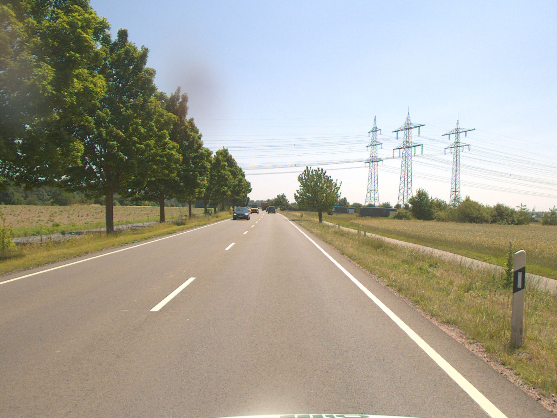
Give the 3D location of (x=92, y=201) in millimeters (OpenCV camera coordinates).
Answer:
(-10941, -432, 33444)

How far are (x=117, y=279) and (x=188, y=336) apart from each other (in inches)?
227

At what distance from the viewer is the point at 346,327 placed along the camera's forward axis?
288 inches

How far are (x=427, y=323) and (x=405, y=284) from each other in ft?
11.8

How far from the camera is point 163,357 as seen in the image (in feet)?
19.2

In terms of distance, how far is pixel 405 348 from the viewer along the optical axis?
6.18 meters

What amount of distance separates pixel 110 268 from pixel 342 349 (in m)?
9.29

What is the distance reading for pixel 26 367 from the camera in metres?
5.50

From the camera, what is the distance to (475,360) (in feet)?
18.9

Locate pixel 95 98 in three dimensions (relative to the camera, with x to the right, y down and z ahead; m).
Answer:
(-5.41, -3.12, 16.80)

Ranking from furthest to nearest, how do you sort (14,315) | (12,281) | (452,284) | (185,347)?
(452,284)
(12,281)
(14,315)
(185,347)

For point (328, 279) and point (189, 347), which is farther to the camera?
point (328, 279)

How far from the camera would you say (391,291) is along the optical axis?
10545 millimetres

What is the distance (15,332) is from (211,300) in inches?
124

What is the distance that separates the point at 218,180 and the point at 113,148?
4771 cm

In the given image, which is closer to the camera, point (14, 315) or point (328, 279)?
point (14, 315)

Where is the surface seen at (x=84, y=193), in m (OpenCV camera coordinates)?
(-11.48, -0.90, 33.68)

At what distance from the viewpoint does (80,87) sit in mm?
16526

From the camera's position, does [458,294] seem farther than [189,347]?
Yes

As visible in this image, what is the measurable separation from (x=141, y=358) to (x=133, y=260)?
34.9 ft

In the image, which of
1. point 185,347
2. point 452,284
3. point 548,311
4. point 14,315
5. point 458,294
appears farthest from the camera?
point 452,284

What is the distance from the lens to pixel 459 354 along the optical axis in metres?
5.83

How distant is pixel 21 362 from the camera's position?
5.56 meters
